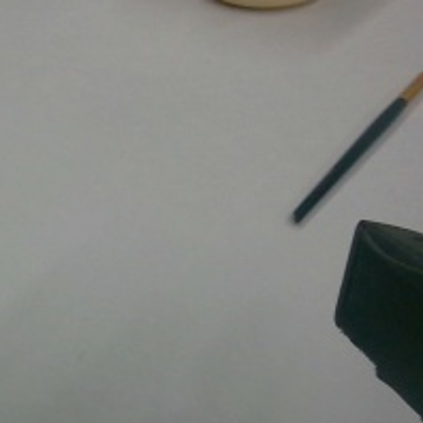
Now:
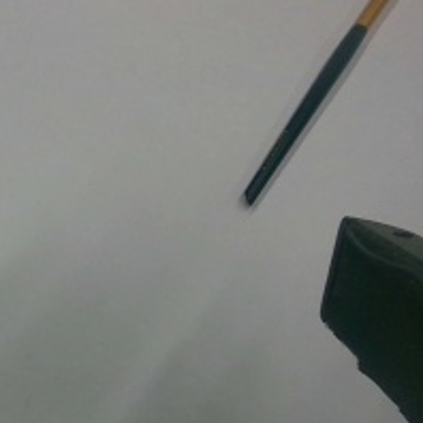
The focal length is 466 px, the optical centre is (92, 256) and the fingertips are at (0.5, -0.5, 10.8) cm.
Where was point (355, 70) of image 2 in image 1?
[397, 131]
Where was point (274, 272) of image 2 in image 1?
[318, 279]
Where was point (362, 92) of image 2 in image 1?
[403, 148]
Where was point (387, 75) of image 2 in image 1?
out of view
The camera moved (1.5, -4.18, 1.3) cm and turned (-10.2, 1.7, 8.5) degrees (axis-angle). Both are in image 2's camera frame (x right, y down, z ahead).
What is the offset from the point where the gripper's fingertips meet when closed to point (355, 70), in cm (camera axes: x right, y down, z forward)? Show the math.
Same point in image 1: (397, 131)
Lens distortion: small
Without the rotation = (397, 131) rotated by (10.2, -1.7, -8.5) degrees = (371, -7)
Shift in y = -7 - 70 = -77 px
Pixels from centre = -7 - 256 = -263 px
Depth = (focal length * move down - pixels from centre * move ahead) / shift = (466 * (-4.18) - (-263) * 1.3) / (-77) = (-1947.88 - (-341.9)) / (-77) = -1605.98 / (-77) = 20.9 cm
Right of the camera ≈ 12.0 cm
Down from the camera ≈ -8.5 cm
From the fingertips = (right, down, depth) - fingertips = (12.0, -8.5, 20.9) - (0.5, -0.5, 10.8) = (11.5, -8.0, 10.1) cm
If I closed now, would that point be between the fingertips? no
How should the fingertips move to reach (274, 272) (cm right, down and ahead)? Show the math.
Same point in image 1: (318, 279)
Lens distortion: small
Without the rotation = (318, 279) rotated by (10.2, -1.7, -8.5) degrees = (299, 163)
Shift in y = 163 - 272 = -109 px
Pixels from centre = 163 - 256 = -93 px
Depth = (focal length * move down - pixels from centre * move ahead) / shift = (466 * (-4.18) - (-93) * 1.3) / (-109) = (-1947.88 - (-120.9)) / (-109) = -1826.98 / (-109) = 16.8 cm
Right of the camera = (x - centre x) * depth / focal length = (274 - 92) * 16.8 / 466 = 6.6 cm
Down from the camera = (y - centre y) * depth / focal length = (272 - 256) * 16.8 / 466 = 0.6 cm
From the fingertips = (right, down, depth) - fingertips = (6.6, 0.6, 16.8) - (0.5, -0.5, 10.8) = (6.1, 1.1, 6.0) cm
If I closed now, would that point be between the fingertips? no
